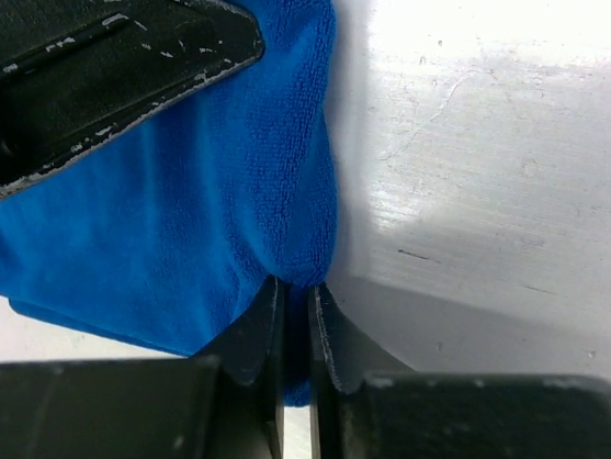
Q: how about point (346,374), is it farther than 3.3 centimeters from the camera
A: yes
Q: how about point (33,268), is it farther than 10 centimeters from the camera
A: yes
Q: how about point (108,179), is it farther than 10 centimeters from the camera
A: yes
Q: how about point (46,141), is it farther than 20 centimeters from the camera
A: no
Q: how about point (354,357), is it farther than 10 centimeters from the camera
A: no
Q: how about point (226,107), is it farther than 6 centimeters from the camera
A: yes
